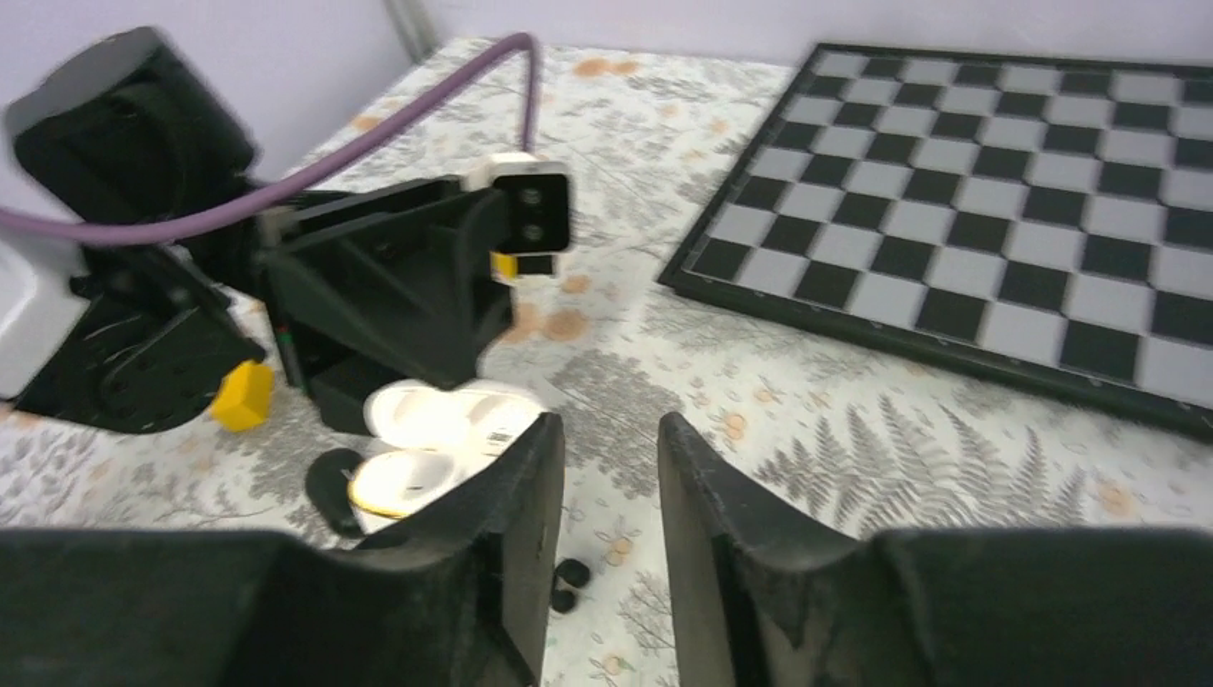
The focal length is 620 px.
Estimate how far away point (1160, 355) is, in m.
0.310
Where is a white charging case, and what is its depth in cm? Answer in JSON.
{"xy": [444, 432], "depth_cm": 17.4}
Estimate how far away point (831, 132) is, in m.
0.474
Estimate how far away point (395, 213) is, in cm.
22.9
